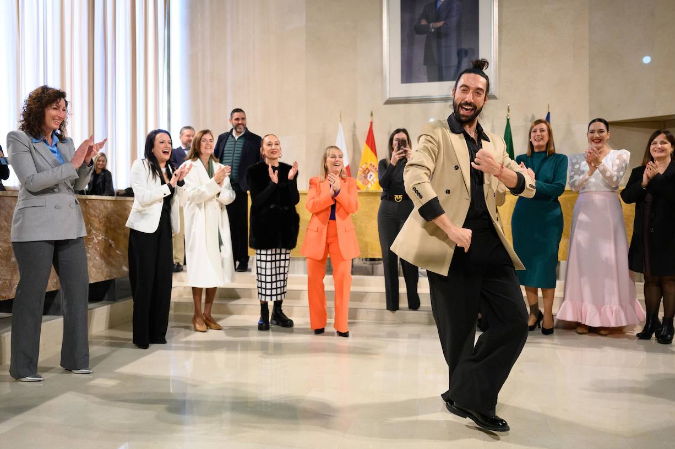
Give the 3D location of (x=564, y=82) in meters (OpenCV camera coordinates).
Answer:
(3.30, -2.07, 8.33)

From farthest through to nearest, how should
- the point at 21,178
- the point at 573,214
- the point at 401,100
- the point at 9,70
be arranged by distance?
the point at 401,100, the point at 9,70, the point at 573,214, the point at 21,178

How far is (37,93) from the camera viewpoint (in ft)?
11.6

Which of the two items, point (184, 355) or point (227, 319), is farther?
point (227, 319)

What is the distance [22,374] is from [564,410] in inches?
125

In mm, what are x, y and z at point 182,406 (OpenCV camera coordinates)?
(-835, 980, 3090)

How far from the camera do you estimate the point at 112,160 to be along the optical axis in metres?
8.22

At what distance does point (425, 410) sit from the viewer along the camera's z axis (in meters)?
3.02

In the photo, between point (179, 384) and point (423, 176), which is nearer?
point (423, 176)

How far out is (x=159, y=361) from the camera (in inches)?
161

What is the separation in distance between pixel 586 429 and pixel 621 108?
6.66m

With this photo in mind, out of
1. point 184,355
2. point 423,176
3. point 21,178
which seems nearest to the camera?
point 423,176

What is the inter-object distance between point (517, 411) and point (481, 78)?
171cm

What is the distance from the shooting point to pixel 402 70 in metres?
8.83

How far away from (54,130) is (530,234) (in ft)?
12.2

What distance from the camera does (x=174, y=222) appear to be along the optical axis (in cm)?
472

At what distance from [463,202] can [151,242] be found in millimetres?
2808

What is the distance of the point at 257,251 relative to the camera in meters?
5.12

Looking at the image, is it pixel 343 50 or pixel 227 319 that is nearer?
pixel 227 319

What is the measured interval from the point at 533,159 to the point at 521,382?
211cm

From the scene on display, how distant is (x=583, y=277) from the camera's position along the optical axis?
194 inches

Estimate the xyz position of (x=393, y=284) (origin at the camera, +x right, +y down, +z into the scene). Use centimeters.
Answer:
(54, 58, 553)

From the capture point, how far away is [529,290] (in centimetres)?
499
